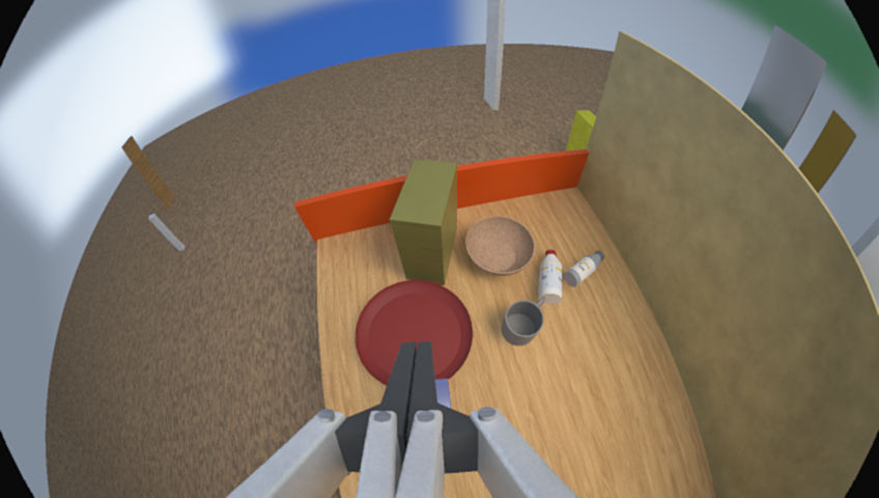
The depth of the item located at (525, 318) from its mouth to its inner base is 7cm.
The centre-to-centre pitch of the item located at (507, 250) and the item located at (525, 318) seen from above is 21cm.
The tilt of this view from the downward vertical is 35 degrees.
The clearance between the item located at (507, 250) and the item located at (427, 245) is 3cm.
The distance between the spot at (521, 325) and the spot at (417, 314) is 25cm.
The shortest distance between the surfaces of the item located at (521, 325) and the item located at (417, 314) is 7cm.
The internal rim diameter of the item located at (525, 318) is 8cm.
